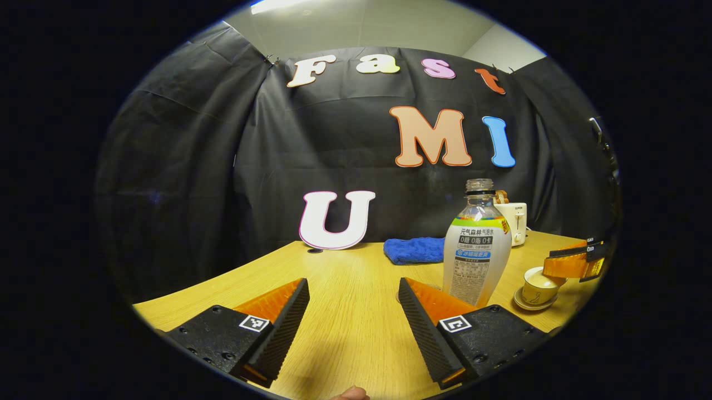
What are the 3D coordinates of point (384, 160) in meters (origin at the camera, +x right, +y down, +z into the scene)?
(0.121, -0.208, 0.734)

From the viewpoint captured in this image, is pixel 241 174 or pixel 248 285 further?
pixel 241 174

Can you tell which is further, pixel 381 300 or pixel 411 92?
pixel 411 92

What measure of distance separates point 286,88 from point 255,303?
1070mm

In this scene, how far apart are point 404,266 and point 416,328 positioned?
0.41 metres

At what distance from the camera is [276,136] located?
0.73 m

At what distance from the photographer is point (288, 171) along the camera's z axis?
29.04 inches

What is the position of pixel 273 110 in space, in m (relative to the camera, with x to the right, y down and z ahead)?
(-0.422, -0.536, 0.719)

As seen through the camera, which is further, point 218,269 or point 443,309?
point 218,269

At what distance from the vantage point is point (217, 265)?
58.5 cm

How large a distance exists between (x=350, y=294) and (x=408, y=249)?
0.28 meters

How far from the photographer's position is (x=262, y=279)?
357 mm

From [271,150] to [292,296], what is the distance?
795mm

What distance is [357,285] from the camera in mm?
359

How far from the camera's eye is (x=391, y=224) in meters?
0.74

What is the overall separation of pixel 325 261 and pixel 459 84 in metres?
1.26

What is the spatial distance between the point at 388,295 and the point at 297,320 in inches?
10.53

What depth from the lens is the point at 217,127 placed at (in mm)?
555

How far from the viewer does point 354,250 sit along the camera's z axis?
63.7 cm

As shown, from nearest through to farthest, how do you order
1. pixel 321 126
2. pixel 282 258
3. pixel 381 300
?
pixel 381 300 → pixel 282 258 → pixel 321 126

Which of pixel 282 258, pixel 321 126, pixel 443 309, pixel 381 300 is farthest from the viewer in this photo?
pixel 321 126

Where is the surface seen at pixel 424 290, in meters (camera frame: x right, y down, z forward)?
(0.052, 0.075, 0.113)

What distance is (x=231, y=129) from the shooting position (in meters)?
0.64
